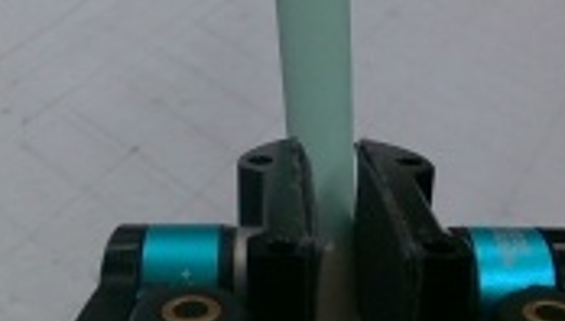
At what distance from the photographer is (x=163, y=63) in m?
0.232

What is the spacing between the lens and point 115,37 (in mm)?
237

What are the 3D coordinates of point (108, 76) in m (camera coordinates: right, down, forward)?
(-0.056, -0.027, 0.224)

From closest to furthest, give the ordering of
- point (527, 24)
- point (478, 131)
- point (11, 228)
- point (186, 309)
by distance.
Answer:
point (186, 309) < point (11, 228) < point (478, 131) < point (527, 24)

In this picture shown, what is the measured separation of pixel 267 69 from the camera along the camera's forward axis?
0.239 m

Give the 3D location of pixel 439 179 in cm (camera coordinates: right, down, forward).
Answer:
(4.8, 0.6, 22.0)

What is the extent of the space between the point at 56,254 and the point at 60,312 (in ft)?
0.056

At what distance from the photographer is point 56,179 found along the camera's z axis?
194mm

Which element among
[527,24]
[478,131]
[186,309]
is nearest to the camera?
[186,309]

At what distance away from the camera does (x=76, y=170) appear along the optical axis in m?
0.198

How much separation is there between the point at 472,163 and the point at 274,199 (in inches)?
5.99

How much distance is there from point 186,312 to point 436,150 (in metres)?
0.169

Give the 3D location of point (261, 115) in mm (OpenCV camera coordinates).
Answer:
(-7, -14, 224)

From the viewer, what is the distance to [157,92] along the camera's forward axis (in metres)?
0.223

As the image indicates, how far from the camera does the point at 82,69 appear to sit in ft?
0.736

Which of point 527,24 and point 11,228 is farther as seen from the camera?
point 527,24

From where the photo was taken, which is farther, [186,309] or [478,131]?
[478,131]

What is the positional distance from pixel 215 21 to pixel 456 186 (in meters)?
0.102

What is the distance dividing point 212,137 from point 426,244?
142 mm

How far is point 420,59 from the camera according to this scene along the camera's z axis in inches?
10.12

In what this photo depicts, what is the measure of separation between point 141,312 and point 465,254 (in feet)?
0.114

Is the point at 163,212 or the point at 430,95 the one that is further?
the point at 430,95

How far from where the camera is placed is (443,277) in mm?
75
